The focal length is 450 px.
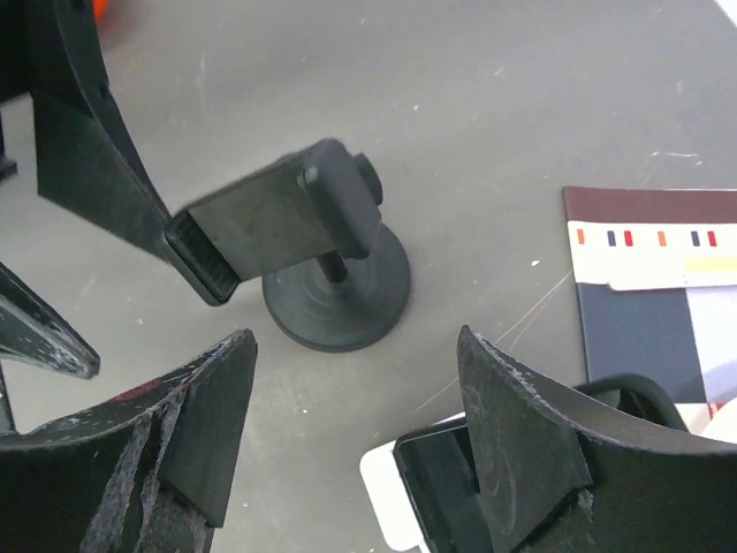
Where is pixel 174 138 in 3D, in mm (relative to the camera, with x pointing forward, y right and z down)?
(381, -165, -120)

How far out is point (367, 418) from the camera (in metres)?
0.323

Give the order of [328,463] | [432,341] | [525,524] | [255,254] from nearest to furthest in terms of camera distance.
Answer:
[525,524]
[255,254]
[328,463]
[432,341]

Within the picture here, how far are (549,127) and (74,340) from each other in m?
0.385

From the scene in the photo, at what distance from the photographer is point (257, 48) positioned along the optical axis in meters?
0.408

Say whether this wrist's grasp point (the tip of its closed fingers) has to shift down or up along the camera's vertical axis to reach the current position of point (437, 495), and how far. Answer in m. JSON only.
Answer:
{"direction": "down", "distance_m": 0.095}

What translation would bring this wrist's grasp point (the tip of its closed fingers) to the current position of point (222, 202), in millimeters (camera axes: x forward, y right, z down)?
(4, -46, -47)

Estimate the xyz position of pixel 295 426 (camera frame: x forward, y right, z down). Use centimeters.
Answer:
(32.0, -5.2, 10.4)

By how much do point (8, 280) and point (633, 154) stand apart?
1.434 ft

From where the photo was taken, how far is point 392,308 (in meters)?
0.330

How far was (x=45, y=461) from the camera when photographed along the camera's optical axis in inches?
2.01

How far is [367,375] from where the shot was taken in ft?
1.087

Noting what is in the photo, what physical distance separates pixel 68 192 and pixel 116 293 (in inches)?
6.00

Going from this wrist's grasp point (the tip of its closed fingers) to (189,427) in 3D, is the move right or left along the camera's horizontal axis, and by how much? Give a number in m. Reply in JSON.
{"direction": "left", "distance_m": 0.033}

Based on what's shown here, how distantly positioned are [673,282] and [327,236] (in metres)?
0.324

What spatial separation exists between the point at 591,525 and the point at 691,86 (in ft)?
1.583

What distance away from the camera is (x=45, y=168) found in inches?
8.04

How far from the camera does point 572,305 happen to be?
349 mm

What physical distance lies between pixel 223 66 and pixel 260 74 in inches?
1.37

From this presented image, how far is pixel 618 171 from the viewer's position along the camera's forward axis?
382mm

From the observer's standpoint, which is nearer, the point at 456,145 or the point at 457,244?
the point at 457,244

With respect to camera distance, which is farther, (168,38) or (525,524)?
(168,38)

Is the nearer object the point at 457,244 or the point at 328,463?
the point at 328,463

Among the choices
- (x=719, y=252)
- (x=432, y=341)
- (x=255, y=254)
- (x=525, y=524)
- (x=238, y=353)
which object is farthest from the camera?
(x=719, y=252)

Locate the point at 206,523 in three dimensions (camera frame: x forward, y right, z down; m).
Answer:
(0.102, -0.037, 0.056)

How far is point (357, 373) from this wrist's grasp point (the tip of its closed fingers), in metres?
0.188

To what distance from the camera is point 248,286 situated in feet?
1.139
